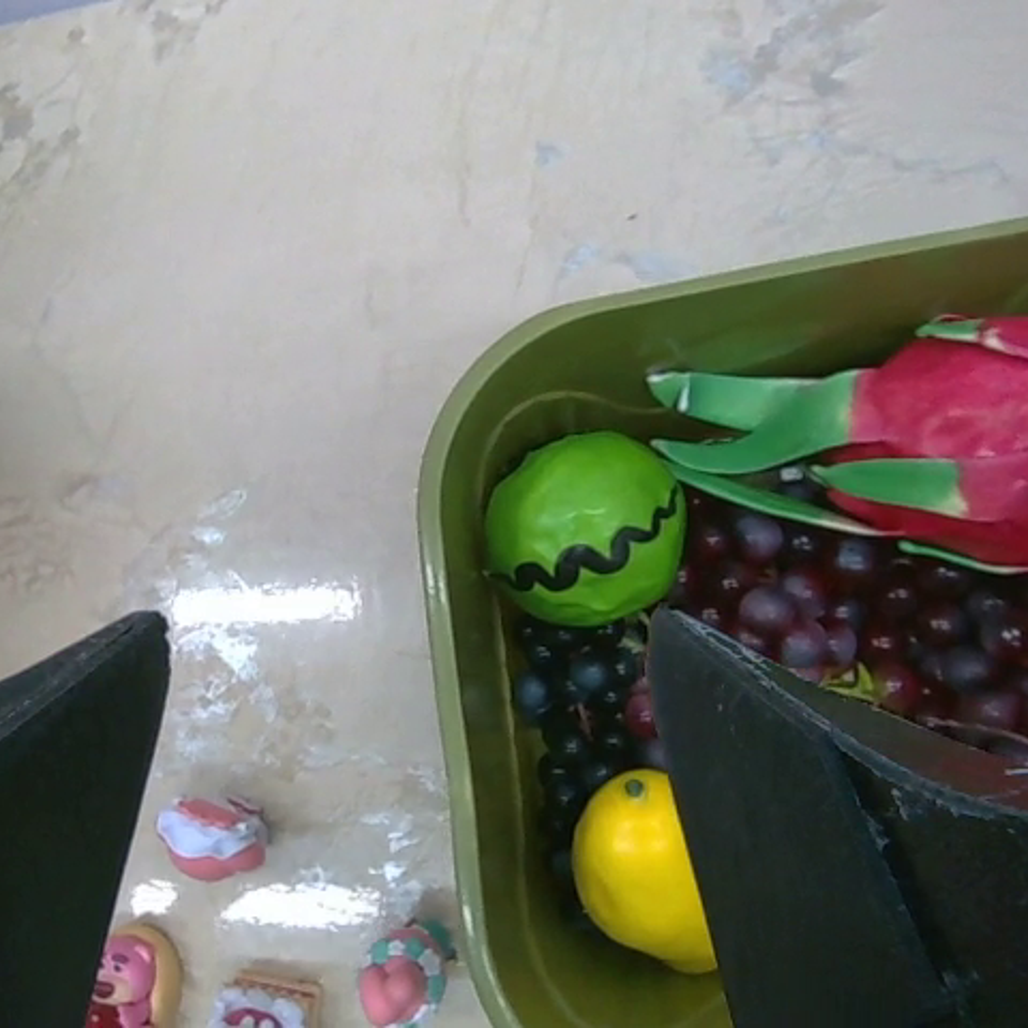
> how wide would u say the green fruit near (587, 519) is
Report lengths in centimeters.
7.6 cm
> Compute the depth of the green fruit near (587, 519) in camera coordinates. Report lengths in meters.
0.315 m
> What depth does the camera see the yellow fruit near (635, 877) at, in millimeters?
302 mm
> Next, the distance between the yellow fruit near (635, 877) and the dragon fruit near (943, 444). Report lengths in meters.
0.185 m
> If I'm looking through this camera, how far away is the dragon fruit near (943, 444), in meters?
0.284 m
